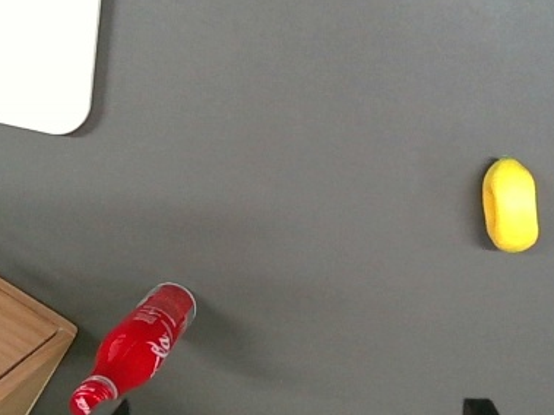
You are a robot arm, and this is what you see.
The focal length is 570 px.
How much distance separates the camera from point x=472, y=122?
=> 50.3cm.
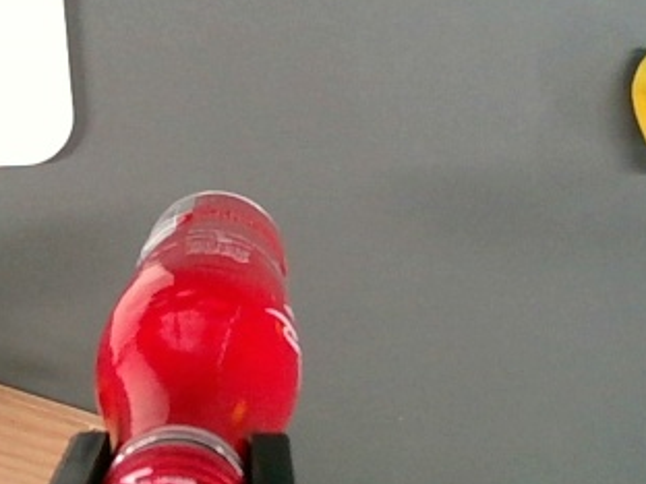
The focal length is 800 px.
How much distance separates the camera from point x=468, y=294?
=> 60.3cm.
